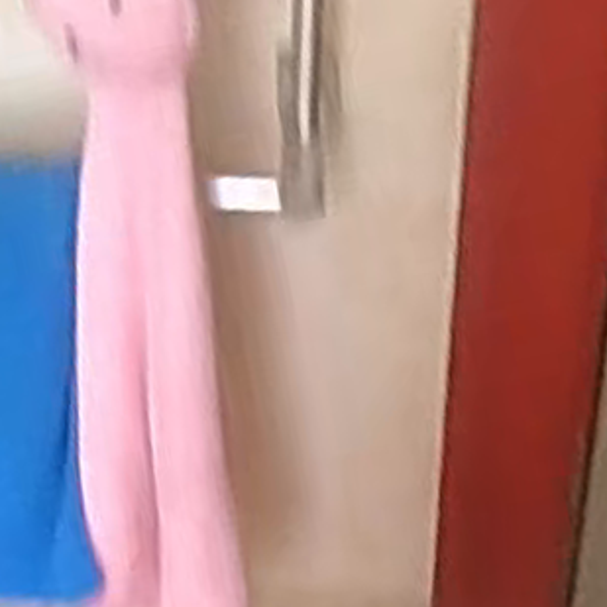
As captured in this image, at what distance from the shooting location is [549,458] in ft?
2.37

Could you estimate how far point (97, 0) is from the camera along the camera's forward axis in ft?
1.61

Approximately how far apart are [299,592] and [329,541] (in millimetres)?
39

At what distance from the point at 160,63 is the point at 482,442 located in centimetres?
29.2

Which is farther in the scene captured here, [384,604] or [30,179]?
[384,604]

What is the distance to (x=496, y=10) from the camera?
2.048 feet

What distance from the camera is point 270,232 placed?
70.0 centimetres

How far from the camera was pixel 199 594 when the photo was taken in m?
0.59

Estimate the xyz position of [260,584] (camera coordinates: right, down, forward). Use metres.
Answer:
(-0.023, 0.154, 0.820)

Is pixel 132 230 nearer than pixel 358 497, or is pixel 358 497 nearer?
pixel 132 230

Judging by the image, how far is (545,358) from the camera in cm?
68.9

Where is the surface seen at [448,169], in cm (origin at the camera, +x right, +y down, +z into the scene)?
(6.3, -5.8, 67.2)

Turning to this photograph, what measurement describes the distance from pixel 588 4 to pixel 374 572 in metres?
0.33

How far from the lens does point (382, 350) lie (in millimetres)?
732

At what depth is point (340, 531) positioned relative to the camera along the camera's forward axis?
79.6 centimetres

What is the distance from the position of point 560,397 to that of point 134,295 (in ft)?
0.74

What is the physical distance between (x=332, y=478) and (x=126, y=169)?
0.913ft

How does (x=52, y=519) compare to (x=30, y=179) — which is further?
(x=52, y=519)

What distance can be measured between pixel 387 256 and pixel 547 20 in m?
0.13

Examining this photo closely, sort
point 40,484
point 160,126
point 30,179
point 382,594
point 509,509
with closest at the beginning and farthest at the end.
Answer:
1. point 160,126
2. point 30,179
3. point 40,484
4. point 509,509
5. point 382,594

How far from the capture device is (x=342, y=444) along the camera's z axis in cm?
77.0

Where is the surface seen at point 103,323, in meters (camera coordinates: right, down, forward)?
(-0.079, 0.008, 0.591)

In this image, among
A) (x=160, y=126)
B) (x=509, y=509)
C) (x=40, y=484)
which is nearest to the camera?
(x=160, y=126)
